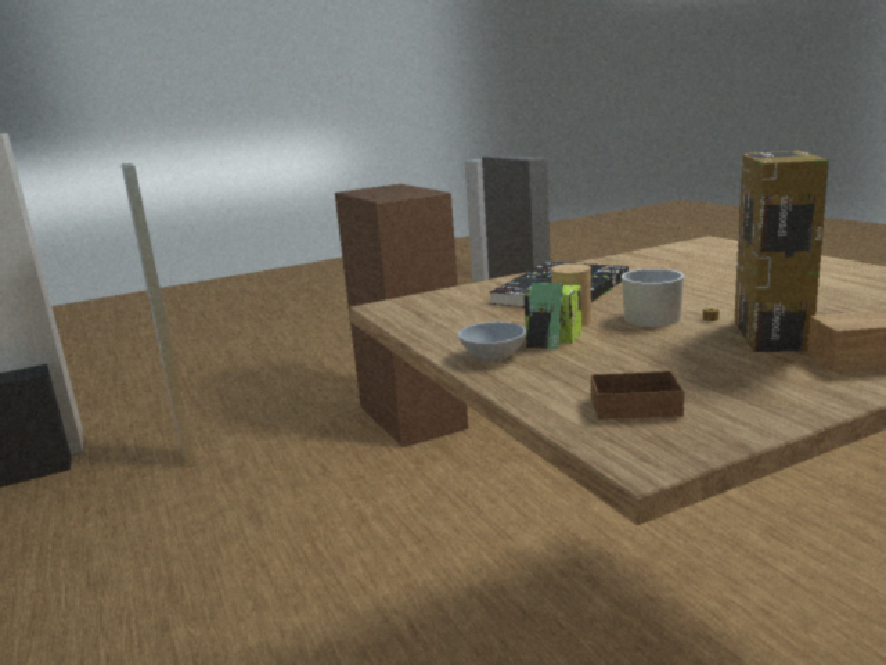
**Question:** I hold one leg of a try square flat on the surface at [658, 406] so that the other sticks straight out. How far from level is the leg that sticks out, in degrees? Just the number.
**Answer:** 0

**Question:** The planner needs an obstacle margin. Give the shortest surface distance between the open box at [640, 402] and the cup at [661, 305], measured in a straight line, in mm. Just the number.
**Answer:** 248

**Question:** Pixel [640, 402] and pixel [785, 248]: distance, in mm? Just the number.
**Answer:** 299

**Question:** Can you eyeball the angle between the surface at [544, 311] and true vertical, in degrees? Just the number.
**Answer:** 22

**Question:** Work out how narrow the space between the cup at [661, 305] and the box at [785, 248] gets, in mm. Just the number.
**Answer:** 71

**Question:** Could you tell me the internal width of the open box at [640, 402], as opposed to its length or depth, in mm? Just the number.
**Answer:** 57

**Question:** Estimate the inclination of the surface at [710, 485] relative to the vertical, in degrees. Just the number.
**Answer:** 0

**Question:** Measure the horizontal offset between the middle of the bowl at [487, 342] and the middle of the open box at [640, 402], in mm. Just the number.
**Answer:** 247

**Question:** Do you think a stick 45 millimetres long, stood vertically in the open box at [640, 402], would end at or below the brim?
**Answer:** no

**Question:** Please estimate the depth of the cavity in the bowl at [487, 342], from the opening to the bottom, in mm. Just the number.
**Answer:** 31

